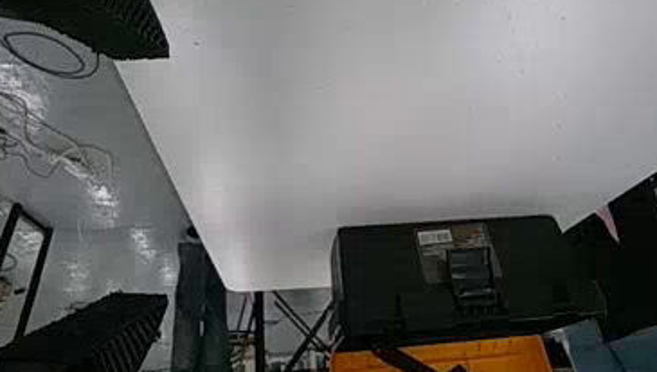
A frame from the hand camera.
Let me know whether the point at (580, 83) is farther from the camera than 20 inches. Write 1 for yes and 0 for no.
Answer: 0
The point at (611, 62) — depth (inches)? Roughly is fine.
Answer: 13 inches.
How far is the point at (234, 36) from me, looking through this camera (inches)? Roughly is fine.
Answer: 10 inches.
Check which of the point at (267, 128) and the point at (472, 232) is farther from the camera.
Answer: The point at (472, 232).
What's the z-distance of the point at (24, 33) from the camera (inches)? Roughly is fine.
Answer: 43 inches.
What distance is the point at (80, 196) from the camera at (inches)? Roughly is fine.
Answer: 73 inches.
